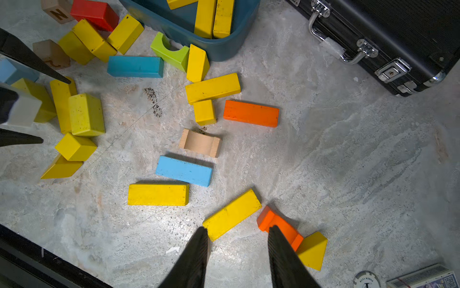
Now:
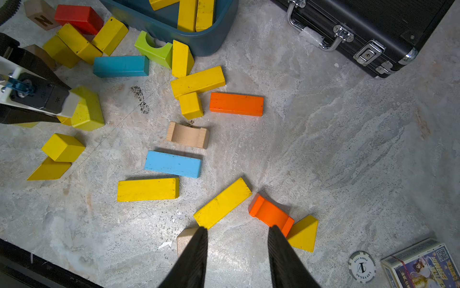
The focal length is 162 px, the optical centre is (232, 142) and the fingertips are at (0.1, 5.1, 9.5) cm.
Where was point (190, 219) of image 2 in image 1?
[198, 226]
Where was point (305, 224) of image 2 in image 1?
[315, 242]
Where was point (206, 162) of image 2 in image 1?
[216, 171]
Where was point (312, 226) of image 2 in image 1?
[321, 245]
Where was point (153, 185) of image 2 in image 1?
[163, 190]
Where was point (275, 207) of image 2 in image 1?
[284, 221]
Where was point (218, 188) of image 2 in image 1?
[228, 198]
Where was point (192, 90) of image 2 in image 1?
[207, 97]
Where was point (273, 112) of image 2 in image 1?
[287, 124]
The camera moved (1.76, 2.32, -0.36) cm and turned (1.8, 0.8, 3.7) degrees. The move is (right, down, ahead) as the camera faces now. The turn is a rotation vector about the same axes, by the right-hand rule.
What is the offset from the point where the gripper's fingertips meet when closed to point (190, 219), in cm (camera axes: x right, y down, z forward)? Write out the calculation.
Match in image 1: (198, 226)
Lens distortion: small
Corrected for the turn = (198, 226) rotated by (-1.8, -0.8, -3.7) degrees = (201, 235)
Disparity in y = 235 - 219 = 16 px
Pixels from centre = 235 - 142 = 93 px
Depth = (focal length · move down - pixels from centre · move ahead) / disparity = (162 · 2.32 - 93 · (-0.36)) / 16 = (375.84 - (-33.48)) / 16 = 409.32 / 16 = 25.6 cm
Right of the camera ≈ -6.7 cm
Down from the camera ≈ 11.3 cm
Offset = (right, down, depth) - fingertips = (-6.7, 11.3, 25.6) - (0.1, 5.1, 9.5) = (-6.8, 6.2, 16.1) cm
Between the fingers? no
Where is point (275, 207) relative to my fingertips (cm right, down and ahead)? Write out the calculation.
Match in image 1: (284, 221)
Lens distortion: small
Corrected for the turn = (284, 221) rotated by (-1.8, -0.8, -3.7) degrees = (288, 223)
Disparity in y = 223 - 207 = 16 px
Pixels from centre = 223 - 142 = 81 px
Depth = (focal length · move down - pixels from centre · move ahead) / disparity = (162 · 2.32 - 81 · (-0.36)) / 16 = (375.84 - (-29.16)) / 16 = 405 / 16 = 25.3 cm
Right of the camera ≈ 6.8 cm
Down from the camera ≈ 9.4 cm
Offset = (right, down, depth) - fingertips = (6.8, 9.4, 25.3) - (0.1, 5.1, 9.5) = (6.7, 4.3, 15.8) cm
Between the fingers? no
